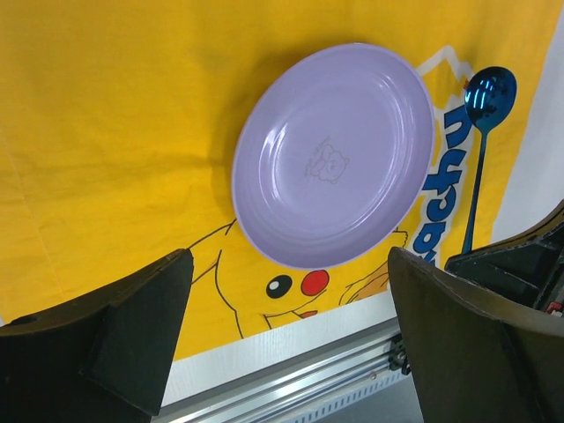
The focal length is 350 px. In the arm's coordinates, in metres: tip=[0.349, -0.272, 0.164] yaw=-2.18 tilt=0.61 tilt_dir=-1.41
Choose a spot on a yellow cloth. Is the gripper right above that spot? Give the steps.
Yellow cloth: pixel (128, 96)
Going straight down, the gripper lands at: (207, 164)
Error right in the image ≈ -0.047 m
Error up in the image ≈ 0.054 m
Image right, in the arm's axes = (cos(yaw), sin(yaw)) = (cos(-2.18), sin(-2.18)) = (-0.572, -0.820)
Image up, in the arm's axes = (-sin(yaw), cos(yaw)) = (0.820, -0.572)
Move = error right × image right + error up × image up = -0.047 × (-0.572, -0.820) + 0.054 × (0.820, -0.572) = (0.071, 0.008) m
Target = tip + move = (0.349, -0.272) + (0.071, 0.008) = (0.420, -0.264) m
Distance to move = √(0.071² + 0.008²) = 0.071 m
Lined up (within 0.02 m)? 0.071 ≥ 0.02, so no
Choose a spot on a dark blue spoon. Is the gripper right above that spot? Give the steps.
Dark blue spoon: pixel (492, 88)
Going straight down, the gripper lands at: (207, 164)
Error right in the image ≈ 0.277 m
Error up in the image ≈ 0.042 m
Image right, in the arm's axes = (cos(yaw), sin(yaw)) = (cos(-2.18), sin(-2.18)) = (-0.572, -0.820)
Image up, in the arm's axes = (-sin(yaw), cos(yaw)) = (0.820, -0.572)
Move = error right × image right + error up × image up = 0.277 × (-0.572, -0.820) + 0.042 × (0.820, -0.572) = (-0.124, -0.251) m
Target = tip + move = (0.349, -0.272) + (-0.124, -0.251) = (0.225, -0.523) m
Distance to move = √((-0.124)² + (-0.251)²) = 0.280 m
Lined up (within 0.02 m)? 0.280 ≥ 0.02, so no
